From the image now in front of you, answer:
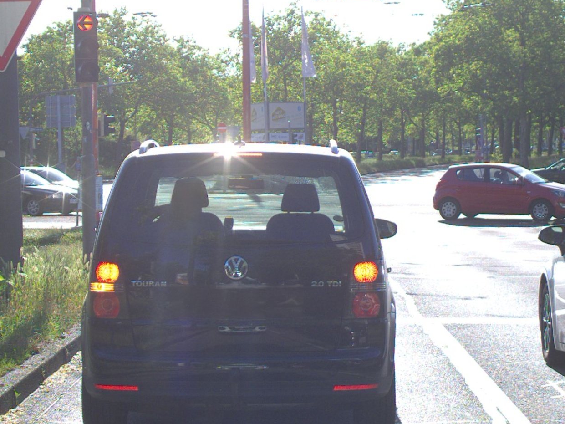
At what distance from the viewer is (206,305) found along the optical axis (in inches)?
318

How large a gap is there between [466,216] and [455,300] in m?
25.3

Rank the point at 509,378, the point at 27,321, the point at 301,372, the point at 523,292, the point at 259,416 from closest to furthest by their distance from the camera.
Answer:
1. the point at 301,372
2. the point at 259,416
3. the point at 509,378
4. the point at 27,321
5. the point at 523,292

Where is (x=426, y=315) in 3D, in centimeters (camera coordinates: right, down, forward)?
(145, 103, 1562)

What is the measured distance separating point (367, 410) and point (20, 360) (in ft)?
11.0

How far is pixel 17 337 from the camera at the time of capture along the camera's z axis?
12116 millimetres

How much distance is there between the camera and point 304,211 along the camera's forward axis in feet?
26.7

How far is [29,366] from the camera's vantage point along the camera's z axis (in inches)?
422

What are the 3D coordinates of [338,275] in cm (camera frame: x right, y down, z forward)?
(28, 33, 802)

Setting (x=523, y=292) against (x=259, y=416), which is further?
(x=523, y=292)

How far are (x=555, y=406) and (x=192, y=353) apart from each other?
2.86 meters

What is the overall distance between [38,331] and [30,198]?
36.3 metres

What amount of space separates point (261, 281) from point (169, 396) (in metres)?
0.75

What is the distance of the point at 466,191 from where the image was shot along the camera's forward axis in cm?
4106

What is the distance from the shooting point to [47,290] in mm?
14058

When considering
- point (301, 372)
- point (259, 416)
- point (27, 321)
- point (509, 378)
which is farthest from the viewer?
point (27, 321)

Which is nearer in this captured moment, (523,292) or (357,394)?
(357,394)

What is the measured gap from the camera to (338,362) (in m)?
7.94

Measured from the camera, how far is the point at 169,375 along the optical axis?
7997mm

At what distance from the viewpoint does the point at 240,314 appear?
26.3ft

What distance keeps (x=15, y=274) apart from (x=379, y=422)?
6412mm

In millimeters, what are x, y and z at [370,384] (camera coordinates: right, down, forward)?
(452, 874, 7997)
